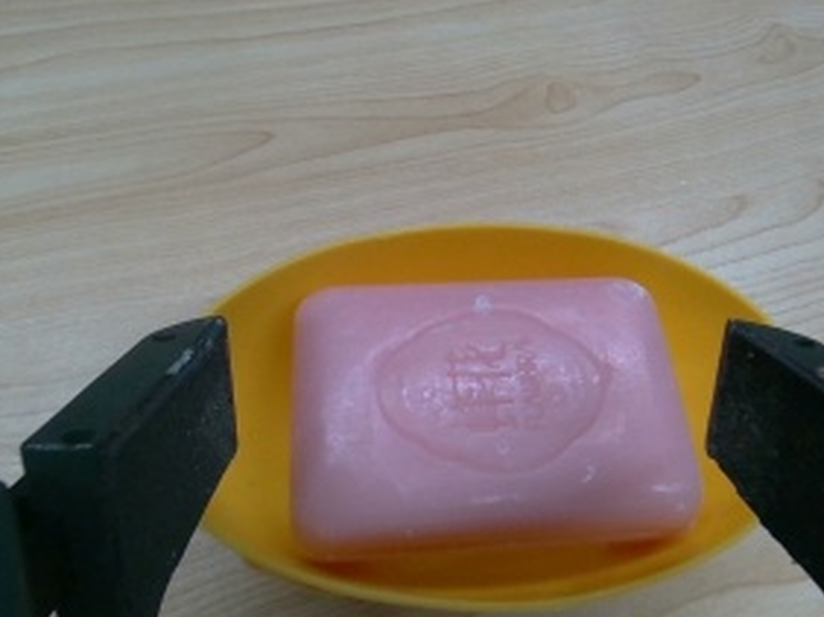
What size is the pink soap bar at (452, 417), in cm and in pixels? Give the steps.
True size ≈ 7.4 cm
Endpoints: (292, 424), (680, 409)
Apparent size = √((680 − 292)² + (424 − 409)²) = 388 px
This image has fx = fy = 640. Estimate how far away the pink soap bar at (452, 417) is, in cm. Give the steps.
Depth = focal length × true size ÷ apparent size = 640 × 7.4 ÷ 388 = 12.2 cm
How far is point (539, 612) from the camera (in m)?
0.155
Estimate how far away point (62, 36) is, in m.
0.233
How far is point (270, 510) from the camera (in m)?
0.110
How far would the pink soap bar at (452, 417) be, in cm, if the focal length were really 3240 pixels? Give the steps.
Depth = focal length × true size ÷ apparent size = 3240 × 7.4 ÷ 388 = 61.8 cm
